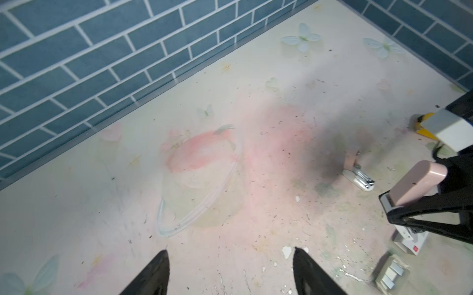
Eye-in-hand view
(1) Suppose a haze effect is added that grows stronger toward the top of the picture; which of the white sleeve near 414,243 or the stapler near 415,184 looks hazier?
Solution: the stapler
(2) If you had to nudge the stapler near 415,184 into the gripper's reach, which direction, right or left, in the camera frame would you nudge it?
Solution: left
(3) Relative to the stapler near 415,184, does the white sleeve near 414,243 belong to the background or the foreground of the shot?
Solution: the background
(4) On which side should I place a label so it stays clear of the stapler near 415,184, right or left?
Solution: left
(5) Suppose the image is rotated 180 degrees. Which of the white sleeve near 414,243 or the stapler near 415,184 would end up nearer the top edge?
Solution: the white sleeve
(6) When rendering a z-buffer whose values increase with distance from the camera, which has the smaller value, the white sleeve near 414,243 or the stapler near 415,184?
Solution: the stapler
